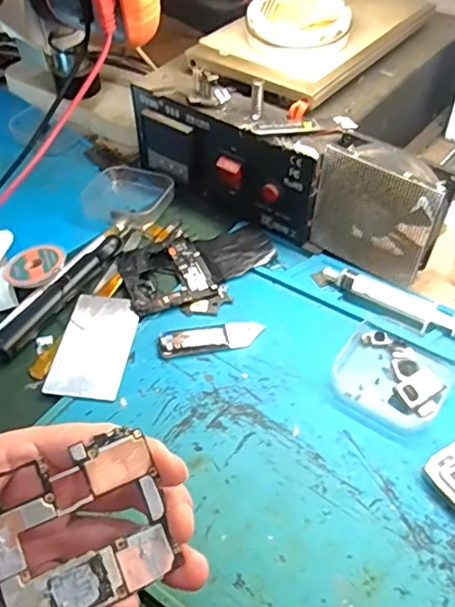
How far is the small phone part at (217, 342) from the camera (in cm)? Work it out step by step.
Edges: (157, 343), (264, 330)
True size ≈ 7.0 cm
Size in pixels = sqrt((264 - 157)^2 + (343 - 330)^2) = 108 px
Focal length ≈ 560 px
Distance from the camera = focal length * true size / size in pixels = 560 * 7.0 / 108 = 36.3 cm
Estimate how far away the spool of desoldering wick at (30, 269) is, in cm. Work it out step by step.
Edges: (7, 281), (63, 252)
True size ≈ 4.6 cm
Size in pixels = sqrt((63 - 7)^2 + (281 - 252)^2) = 63 px
Distance from the camera = focal length * true size / size in pixels = 560 * 4.6 / 63 = 40.9 cm
